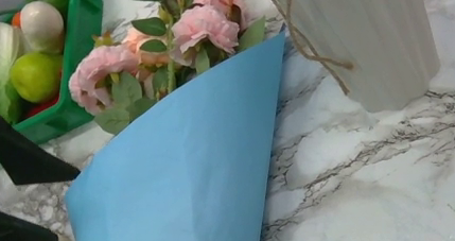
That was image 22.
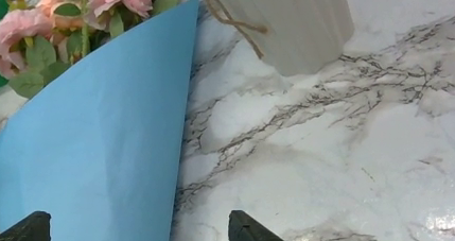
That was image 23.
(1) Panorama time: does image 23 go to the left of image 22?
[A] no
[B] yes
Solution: A
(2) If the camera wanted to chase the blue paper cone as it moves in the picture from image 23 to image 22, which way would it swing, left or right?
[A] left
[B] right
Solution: B
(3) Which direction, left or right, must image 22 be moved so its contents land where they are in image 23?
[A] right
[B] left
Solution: B
